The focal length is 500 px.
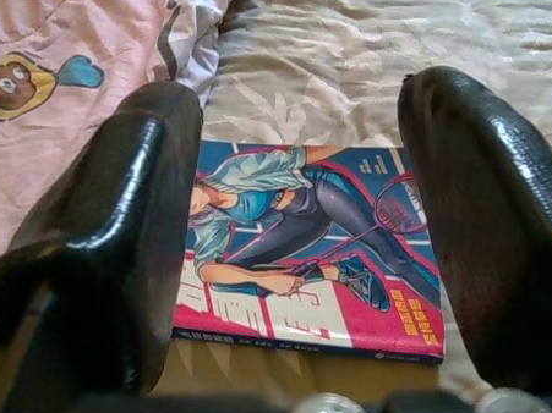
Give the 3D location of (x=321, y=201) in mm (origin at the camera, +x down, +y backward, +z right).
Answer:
(-4, -335, 31)

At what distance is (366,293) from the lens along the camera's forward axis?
0.294m

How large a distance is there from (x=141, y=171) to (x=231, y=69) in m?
0.400

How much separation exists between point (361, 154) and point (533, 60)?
0.236 meters

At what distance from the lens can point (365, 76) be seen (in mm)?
442

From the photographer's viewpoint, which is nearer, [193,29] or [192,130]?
[192,130]

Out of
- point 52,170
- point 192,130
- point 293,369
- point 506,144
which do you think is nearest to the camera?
point 506,144

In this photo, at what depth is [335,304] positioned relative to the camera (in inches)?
11.48

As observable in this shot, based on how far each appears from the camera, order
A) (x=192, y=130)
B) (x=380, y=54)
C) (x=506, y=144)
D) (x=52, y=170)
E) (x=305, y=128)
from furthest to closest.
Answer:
(x=380, y=54) > (x=305, y=128) > (x=52, y=170) > (x=192, y=130) > (x=506, y=144)

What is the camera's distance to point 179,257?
0.269ft

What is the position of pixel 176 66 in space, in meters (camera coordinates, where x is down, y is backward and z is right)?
(-0.114, -0.393, -0.081)

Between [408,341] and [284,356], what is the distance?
70 millimetres

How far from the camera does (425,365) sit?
0.919 ft

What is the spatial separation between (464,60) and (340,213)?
0.783 feet

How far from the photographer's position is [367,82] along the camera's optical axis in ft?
1.428

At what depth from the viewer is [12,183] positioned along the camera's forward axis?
0.333 metres

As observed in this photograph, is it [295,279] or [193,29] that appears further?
[193,29]

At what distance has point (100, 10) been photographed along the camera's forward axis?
1.477ft

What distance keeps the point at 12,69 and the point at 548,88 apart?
18.38 inches

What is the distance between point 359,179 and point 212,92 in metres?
0.163

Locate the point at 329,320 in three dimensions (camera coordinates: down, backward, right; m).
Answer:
(0.066, -0.286, 0.031)

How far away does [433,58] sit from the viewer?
0.458 m

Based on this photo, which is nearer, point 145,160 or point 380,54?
point 145,160
